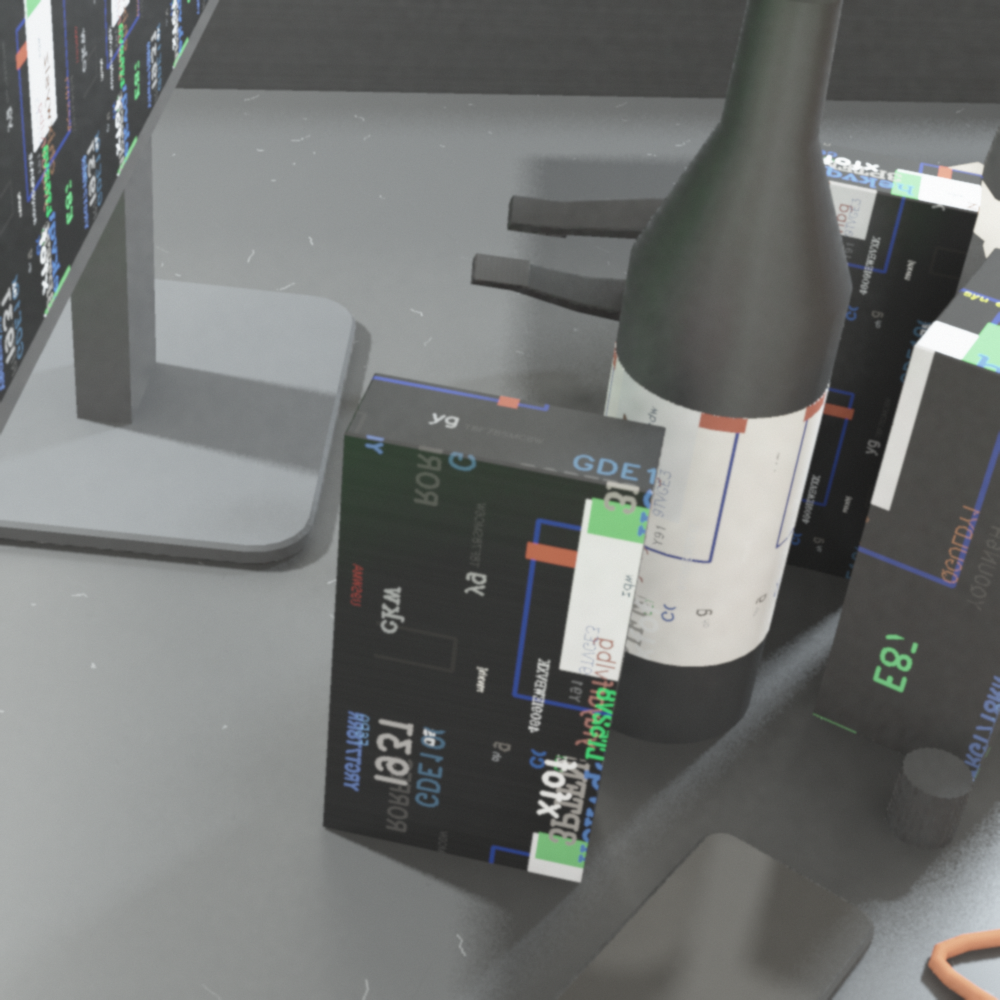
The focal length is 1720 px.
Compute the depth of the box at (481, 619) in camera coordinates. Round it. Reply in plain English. From the look of it, the box at (481, 619) is 21 inches from the camera.
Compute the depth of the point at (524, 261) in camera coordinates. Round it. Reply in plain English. From the look of it, the point at (524, 261) is 33 inches from the camera.
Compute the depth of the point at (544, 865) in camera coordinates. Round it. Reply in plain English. From the look of it, the point at (544, 865) is 24 inches from the camera.
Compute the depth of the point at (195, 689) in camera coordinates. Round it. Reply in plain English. From the look of it, the point at (195, 689) is 26 inches from the camera.
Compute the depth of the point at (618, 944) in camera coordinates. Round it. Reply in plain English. From the look of it, the point at (618, 944) is 22 inches from the camera.
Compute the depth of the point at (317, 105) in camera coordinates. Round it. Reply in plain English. From the look of it, the point at (317, 105) is 44 inches from the camera.
